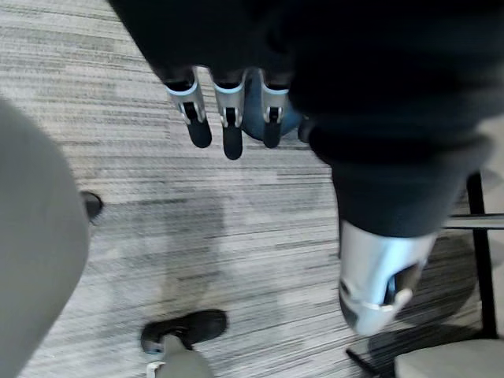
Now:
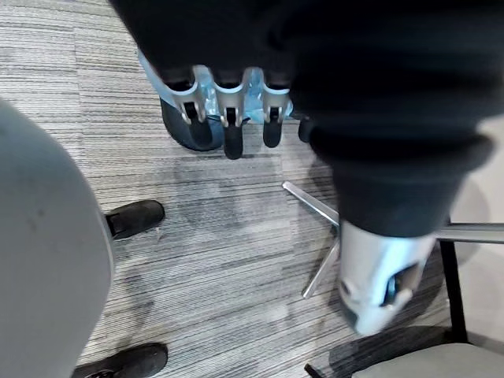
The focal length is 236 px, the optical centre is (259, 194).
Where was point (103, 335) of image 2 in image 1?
[176, 297]
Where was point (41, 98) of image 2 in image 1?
[138, 85]
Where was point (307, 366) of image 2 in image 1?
[348, 350]
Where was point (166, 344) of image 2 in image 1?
[227, 311]
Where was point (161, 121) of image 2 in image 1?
hidden
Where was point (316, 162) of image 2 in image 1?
hidden
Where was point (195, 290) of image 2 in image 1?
[253, 265]
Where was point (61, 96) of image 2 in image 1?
[153, 85]
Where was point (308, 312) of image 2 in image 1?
hidden
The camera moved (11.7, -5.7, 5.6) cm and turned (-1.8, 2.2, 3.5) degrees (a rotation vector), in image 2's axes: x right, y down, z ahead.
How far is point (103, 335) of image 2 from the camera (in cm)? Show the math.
Same point in image 1: (176, 297)
Lens distortion: small
Corrected for the turn = (176, 297) rotated by (1.8, -2.2, -3.5) degrees = (173, 295)
Disparity in x = 173 − 103 = 70 px
Pixels from centre = 173 − 259 = -86 px
Depth = (focal length × move right − pixels from centre × move ahead) / disparity = (236 × 11.7 − (-86) × 5.6) / 70 = (2761.2 − (-481.6)) / 70 = 3242.8 / 70 = 46.3 cm
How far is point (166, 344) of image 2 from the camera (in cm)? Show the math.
Same point in image 1: (227, 311)
Lens distortion: small
Corrected for the turn = (227, 311) rotated by (1.8, -2.2, -3.5) degrees = (225, 304)
Disparity in x = 225 − 166 = 59 px
Pixels from centre = 225 − 259 = -34 px
Depth = (focal length × move right − pixels from centre × move ahead) / disparity = (236 × 11.7 − (-34) × 5.6) / 59 = (2761.2 − (-190.4)) / 59 = 2951.6 / 59 = 50.0 cm
